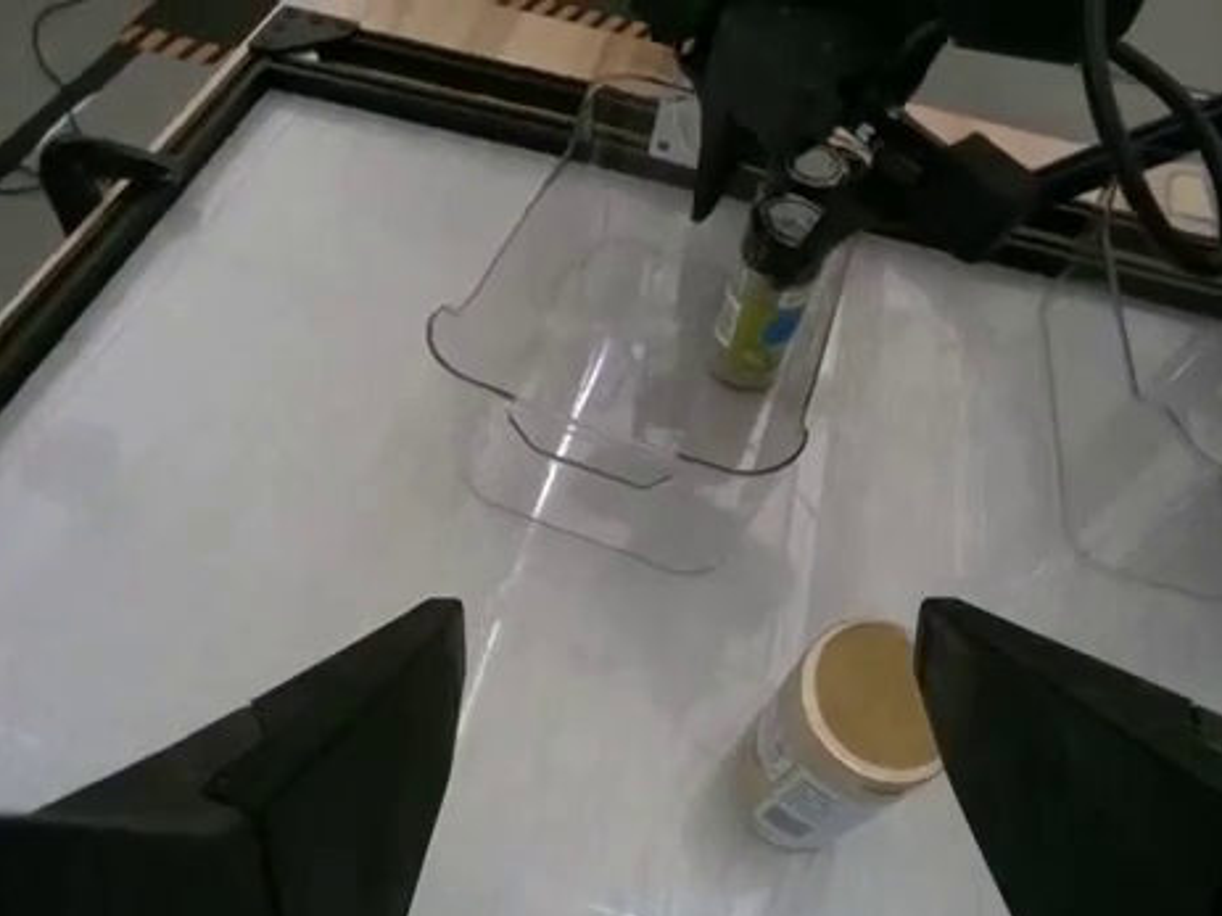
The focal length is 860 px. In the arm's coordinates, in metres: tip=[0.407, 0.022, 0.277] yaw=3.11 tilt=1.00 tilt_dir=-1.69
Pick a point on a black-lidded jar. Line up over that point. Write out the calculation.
Black-lidded jar: pixel (761, 302)
Going straight down, the gripper lands: below the picture
Error right in the picture ≈ 0.093 m
Error up in the picture ≈ 0.301 m
Picture right, in the arm's axes = (cos(yaw), sin(yaw)) = (cos(3.11), sin(3.11)) = (-1.000, 0.032)
Picture up, in the arm's axes = (-sin(yaw), cos(yaw)) = (-0.032, -1.000)
Move = error right × picture right + error up × picture up = 0.093 × (-1.000, 0.032) + 0.301 × (-0.032, -1.000) = (-0.103, -0.298) m
Target = tip + move = (0.407, 0.022) + (-0.103, -0.298) = (0.304, -0.276) m
Length of the move = √((-0.103)² + (-0.298)²) = 0.315 m
Lined up to begin with (within 0.02 m)? 0.315 ≥ 0.02, so no
